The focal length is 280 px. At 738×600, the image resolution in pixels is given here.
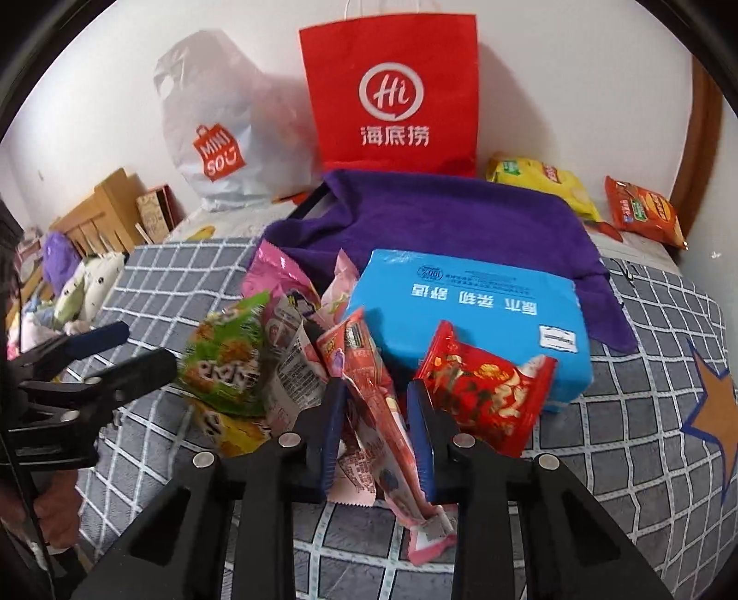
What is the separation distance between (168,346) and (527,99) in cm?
59.8

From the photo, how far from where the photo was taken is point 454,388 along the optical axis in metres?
0.122

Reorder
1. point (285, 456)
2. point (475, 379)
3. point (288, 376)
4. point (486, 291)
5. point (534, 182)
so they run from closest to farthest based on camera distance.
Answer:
1. point (285, 456)
2. point (475, 379)
3. point (288, 376)
4. point (486, 291)
5. point (534, 182)

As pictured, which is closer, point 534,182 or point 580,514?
point 580,514

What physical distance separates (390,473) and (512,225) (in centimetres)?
31.4

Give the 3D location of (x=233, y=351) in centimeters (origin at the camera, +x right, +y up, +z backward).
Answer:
(-8.2, -2.2, -15.0)

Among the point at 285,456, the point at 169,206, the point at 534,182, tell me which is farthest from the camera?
the point at 169,206

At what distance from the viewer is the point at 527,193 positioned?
317 mm

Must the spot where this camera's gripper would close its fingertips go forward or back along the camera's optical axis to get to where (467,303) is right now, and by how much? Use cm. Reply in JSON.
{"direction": "forward", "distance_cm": 3.2}

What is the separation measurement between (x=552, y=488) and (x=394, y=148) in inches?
15.77

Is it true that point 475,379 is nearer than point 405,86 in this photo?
Yes

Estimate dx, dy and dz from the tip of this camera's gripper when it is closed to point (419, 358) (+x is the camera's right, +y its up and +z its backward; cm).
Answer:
(2.3, 1.3, -2.0)

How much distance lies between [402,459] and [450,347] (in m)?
0.056

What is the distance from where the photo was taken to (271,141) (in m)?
0.341

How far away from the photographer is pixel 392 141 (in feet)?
1.111

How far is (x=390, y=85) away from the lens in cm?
27.6

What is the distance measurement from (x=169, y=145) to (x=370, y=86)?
0.358m

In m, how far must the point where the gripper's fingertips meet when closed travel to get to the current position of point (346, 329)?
0.036

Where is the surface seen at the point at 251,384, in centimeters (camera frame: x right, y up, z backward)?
(-7.0, -4.0, -14.8)

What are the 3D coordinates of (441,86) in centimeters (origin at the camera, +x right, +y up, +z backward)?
(8.2, 28.1, -26.0)

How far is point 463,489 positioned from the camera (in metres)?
0.064

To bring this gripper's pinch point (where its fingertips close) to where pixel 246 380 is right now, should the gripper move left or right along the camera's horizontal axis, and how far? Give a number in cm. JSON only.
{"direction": "left", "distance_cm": 7.3}

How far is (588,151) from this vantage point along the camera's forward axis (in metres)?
0.332

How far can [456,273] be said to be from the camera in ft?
0.584

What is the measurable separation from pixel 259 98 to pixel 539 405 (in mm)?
463

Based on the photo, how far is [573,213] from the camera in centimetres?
28.5

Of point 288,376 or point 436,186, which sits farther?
point 436,186
